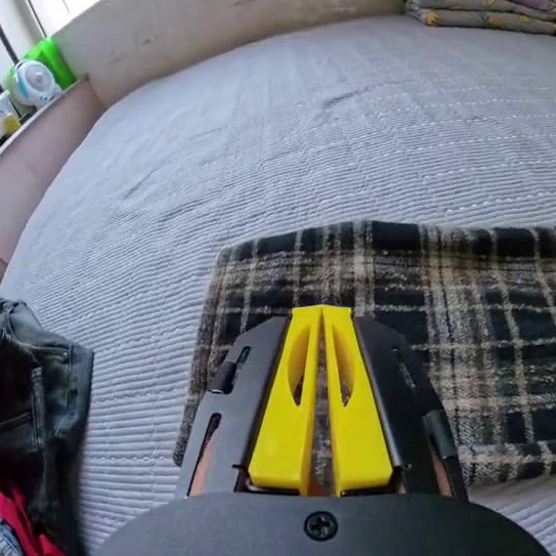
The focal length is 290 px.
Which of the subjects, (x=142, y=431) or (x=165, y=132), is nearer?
(x=142, y=431)

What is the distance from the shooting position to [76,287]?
463 millimetres

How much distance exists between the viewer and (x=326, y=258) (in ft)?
0.939

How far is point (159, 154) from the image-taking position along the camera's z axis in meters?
0.652

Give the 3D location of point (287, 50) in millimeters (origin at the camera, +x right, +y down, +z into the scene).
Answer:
(-4, -872, 921)

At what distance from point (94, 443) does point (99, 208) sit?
516 mm

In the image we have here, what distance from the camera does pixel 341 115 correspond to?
1.625ft

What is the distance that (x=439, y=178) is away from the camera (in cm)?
32.7

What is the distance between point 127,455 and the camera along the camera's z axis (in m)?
0.256

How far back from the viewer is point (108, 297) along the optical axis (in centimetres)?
40.9

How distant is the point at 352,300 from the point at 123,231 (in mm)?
444

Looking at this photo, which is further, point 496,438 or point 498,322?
point 498,322

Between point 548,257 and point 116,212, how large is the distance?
2.345 ft

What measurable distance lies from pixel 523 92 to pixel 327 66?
1.728ft

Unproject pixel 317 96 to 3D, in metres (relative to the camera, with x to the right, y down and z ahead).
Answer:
(0.074, -0.409, 0.576)

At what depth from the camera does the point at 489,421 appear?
157mm

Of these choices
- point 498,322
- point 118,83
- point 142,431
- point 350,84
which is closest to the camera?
point 498,322

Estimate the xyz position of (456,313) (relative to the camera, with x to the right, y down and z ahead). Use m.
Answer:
(0.155, 0.030, 0.218)

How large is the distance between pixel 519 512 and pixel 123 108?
1730 mm

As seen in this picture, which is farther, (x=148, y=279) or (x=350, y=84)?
(x=350, y=84)

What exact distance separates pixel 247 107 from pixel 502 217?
624mm

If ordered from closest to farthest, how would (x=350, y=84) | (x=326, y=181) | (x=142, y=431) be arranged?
(x=142, y=431) → (x=326, y=181) → (x=350, y=84)

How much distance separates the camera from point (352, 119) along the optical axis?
1.560ft
